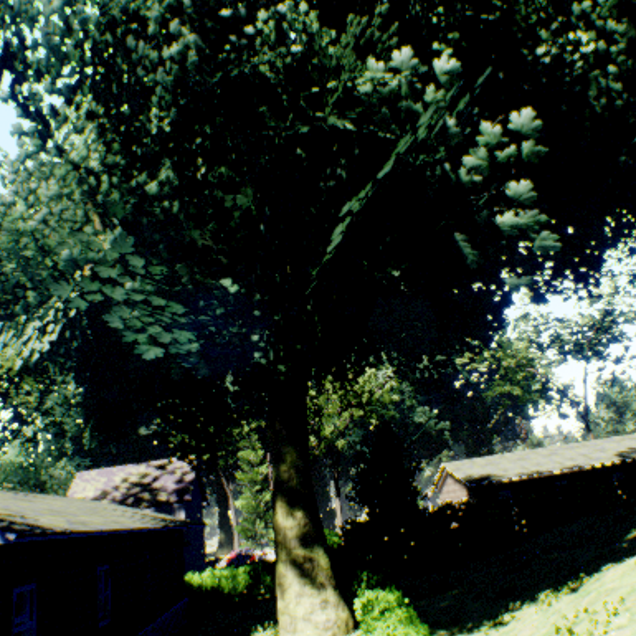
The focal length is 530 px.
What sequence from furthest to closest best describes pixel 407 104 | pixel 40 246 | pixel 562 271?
pixel 562 271 → pixel 40 246 → pixel 407 104

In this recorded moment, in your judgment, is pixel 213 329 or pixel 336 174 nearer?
pixel 336 174

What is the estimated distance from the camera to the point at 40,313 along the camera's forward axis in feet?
45.8

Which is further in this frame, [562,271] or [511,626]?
[562,271]

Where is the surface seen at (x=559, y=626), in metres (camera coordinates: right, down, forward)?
(4.84, 6.21, 10.41)

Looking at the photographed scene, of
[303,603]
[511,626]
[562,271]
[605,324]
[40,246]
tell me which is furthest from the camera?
[605,324]

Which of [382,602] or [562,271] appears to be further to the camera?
[562,271]

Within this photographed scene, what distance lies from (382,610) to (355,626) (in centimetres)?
495

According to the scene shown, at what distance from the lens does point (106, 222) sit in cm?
1760

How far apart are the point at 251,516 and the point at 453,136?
77676 mm

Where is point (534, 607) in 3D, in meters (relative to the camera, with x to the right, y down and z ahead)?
(5.71, 7.66, 13.72)

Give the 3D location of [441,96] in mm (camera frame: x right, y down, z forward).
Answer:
(2333, -4159, 10051)

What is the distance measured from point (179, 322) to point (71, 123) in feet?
18.1

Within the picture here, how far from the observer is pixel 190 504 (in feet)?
160

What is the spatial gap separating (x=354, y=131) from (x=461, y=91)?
7.02 metres

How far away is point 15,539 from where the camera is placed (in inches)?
343

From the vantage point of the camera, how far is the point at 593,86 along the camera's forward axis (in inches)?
613

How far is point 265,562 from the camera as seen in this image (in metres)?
31.5

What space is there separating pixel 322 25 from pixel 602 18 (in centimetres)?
818

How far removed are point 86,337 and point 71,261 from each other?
614cm

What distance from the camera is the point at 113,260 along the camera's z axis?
50.5 ft

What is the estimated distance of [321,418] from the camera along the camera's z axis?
58829 millimetres

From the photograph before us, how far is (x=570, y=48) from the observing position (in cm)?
1392
